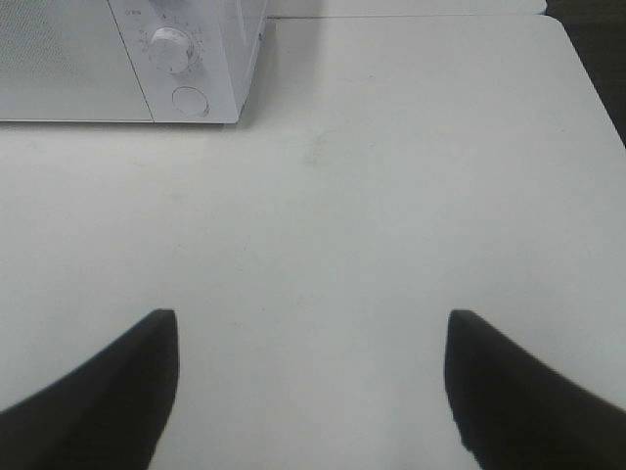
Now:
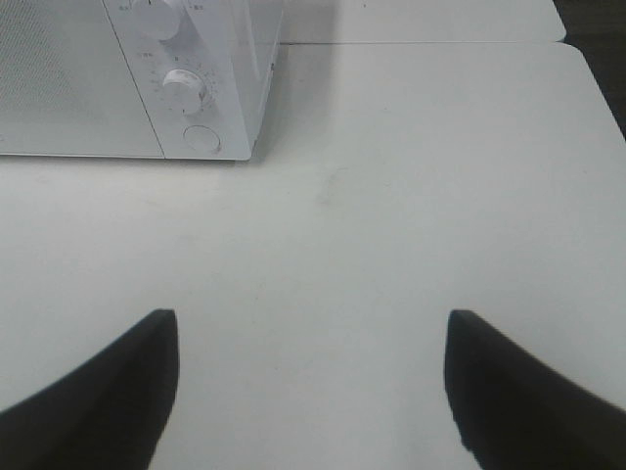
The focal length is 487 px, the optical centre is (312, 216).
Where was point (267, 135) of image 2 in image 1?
[255, 102]
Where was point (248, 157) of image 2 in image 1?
[236, 119]
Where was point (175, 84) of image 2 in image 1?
[163, 41]
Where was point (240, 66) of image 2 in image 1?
[226, 26]
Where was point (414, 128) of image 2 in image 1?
[398, 94]
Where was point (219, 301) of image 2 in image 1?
[208, 252]
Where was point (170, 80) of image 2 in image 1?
[158, 37]
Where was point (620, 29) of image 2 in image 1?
[605, 19]
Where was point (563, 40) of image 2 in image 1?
[544, 13]
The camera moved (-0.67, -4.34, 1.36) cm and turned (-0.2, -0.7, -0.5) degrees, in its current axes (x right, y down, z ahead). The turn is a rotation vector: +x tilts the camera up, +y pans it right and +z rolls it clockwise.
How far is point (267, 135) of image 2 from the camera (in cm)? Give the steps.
In image 1: (255, 102)
Lens distortion: small
With the camera's turn undone = (255, 102) rotated by (0.2, 0.7, 0.5) degrees = (262, 100)
Disparity in y = 100 − 135 = -35 px
Pixels from centre = 100 − 216 = -116 px
Depth = (focal length × move down − pixels from centre × move ahead) / disparity = (487 × (-4.34) − (-116) × 1.36) / (-35) = (-2113.58 − (-157.76)) / (-35) = -1955.82 / (-35) = 55.9 cm
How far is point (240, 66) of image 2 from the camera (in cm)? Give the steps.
In image 1: (226, 26)
Lens distortion: small
With the camera's turn undone = (226, 26) rotated by (0.2, 0.7, 0.5) degrees = (234, 24)
Disparity in y = 24 − 66 = -42 px
Pixels from centre = 24 − 216 = -192 px
Depth = (focal length × move down − pixels from centre × move ahead) / disparity = (487 × (-4.34) − (-192) × 1.36) / (-42) = (-2113.58 − (-261.12)) / (-42) = -1852.46 / (-42) = 44.1 cm
